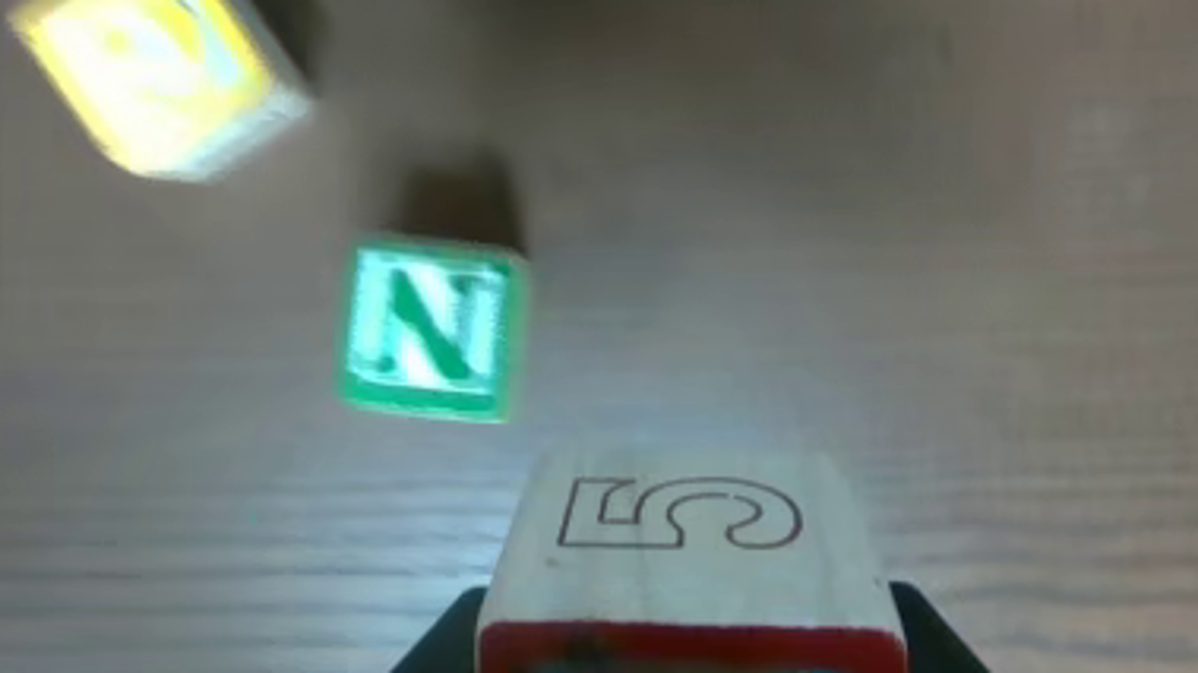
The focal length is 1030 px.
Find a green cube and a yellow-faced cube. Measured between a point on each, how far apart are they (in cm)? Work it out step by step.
Green cube: pixel (440, 295), depth ≈ 18.0 cm
Yellow-faced cube: pixel (143, 33), depth ≈ 17.2 cm
Gap across the image ≈ 6.6 cm
Depth gap = 18.0 - 17.2 = 0.8 cm
Straight-line distance = √(gap across the image² + depth gap²) = √(6.6² + 0.8²) = 6.6 cm
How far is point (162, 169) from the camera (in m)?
0.181
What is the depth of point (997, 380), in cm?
22.2
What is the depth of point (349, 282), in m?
0.208
